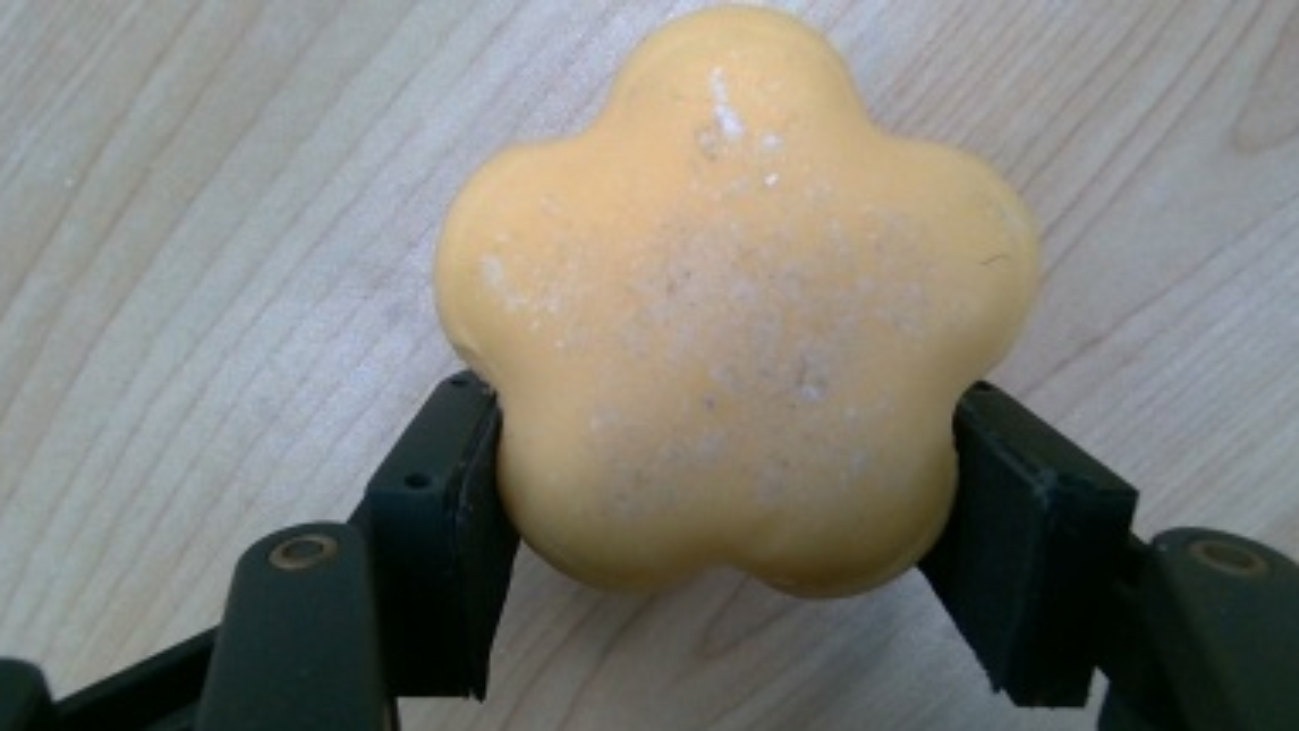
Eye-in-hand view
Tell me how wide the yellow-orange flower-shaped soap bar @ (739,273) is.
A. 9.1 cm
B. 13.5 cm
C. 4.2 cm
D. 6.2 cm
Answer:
D
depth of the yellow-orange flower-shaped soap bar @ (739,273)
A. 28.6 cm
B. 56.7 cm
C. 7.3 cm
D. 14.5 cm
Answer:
C
